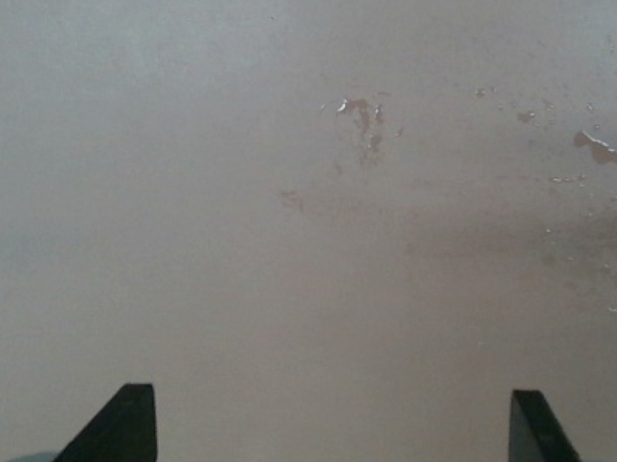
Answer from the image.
(1) Let me know the depth of the point at (359, 234). A rough figure will do.
Solution: 0.59 metres.
(2) The table at pixel (336, 437) — depth? A rough figure will do.
Solution: Maybe 0.65 metres.
(3) distance from camera to the point at (170, 120)? A rough figure will do.
Solution: Somewhere near 0.59 metres.
(4) If I'm looking through this camera, how far away is the point at (608, 229)? A rough figure will do.
Solution: Close to 0.56 metres.
(5) is the point at (512, 364) further away than 0.4 metres from cam
Solution: yes
(6) Is the point at (322, 395) at less than 0.9 metres from the camera?
Solution: yes
(7) At what distance from the camera does the point at (429, 324) appear? A rough figure will do.
Solution: The depth is 0.61 metres.
(8) What is the depth value of the point at (233, 403)? A rough figure will do.
Solution: 0.65 metres, roughly.
